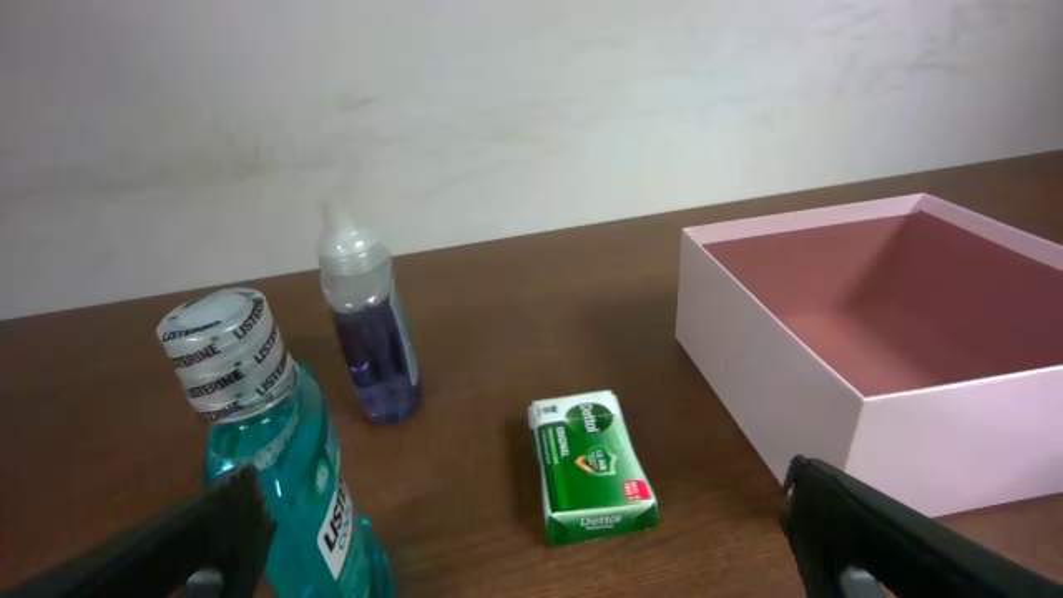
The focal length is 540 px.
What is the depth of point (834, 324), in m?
0.421
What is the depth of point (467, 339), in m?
0.455
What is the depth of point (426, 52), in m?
0.535
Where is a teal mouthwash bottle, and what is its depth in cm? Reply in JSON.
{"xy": [253, 391], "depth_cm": 16.4}
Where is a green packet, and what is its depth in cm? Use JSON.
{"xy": [600, 499], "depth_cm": 26.9}
